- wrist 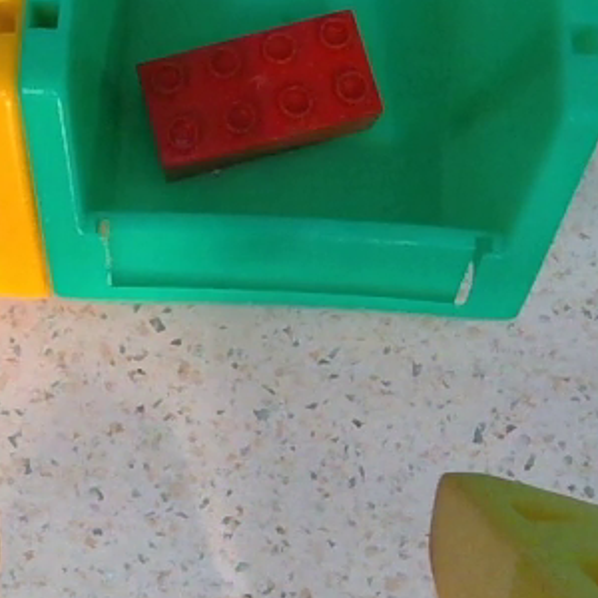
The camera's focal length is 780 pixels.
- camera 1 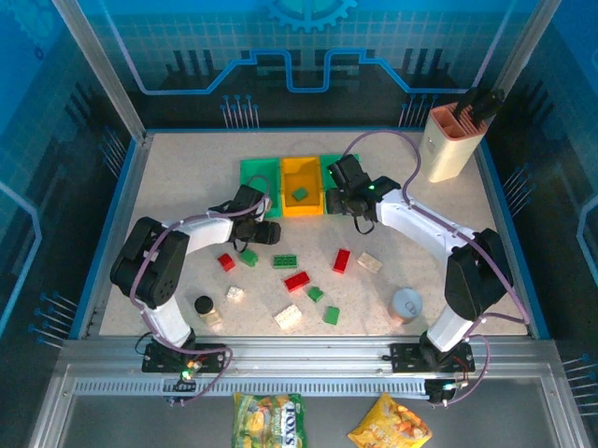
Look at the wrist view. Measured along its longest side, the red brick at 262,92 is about 0.063 metres.
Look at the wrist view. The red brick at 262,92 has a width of 0.034 metres.
